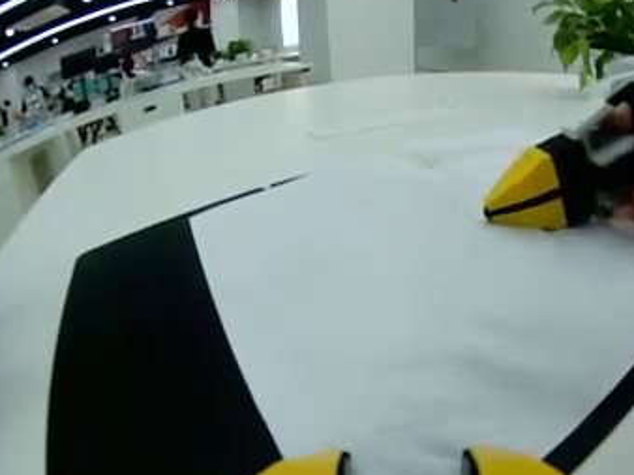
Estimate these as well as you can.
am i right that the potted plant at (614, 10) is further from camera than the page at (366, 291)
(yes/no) Yes
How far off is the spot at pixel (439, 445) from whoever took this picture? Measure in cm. 11.4
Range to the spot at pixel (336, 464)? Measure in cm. 9.7
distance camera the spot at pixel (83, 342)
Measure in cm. 20.1
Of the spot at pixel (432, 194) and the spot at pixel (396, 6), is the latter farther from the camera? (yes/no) Yes
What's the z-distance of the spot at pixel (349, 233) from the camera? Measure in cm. 25.1
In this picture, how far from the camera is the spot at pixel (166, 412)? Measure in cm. 15.0
